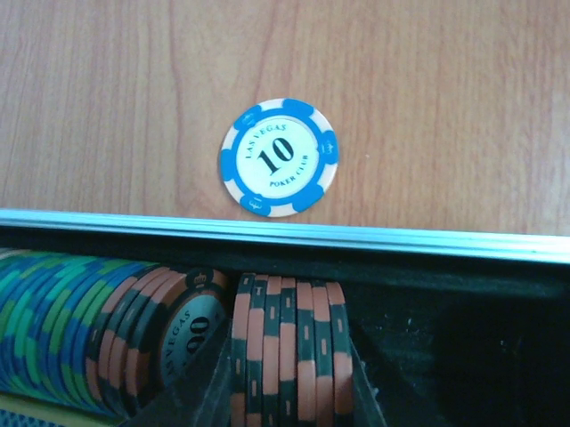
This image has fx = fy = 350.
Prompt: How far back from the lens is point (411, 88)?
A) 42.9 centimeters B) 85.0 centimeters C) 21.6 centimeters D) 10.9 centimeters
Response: D

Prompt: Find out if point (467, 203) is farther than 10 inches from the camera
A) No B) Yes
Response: A

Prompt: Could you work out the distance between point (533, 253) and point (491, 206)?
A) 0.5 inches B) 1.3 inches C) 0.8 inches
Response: B

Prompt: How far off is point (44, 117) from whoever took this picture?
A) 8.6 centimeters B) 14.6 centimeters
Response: B

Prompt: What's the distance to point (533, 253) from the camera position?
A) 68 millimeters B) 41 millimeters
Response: A

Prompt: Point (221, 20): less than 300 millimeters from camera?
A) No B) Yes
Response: B

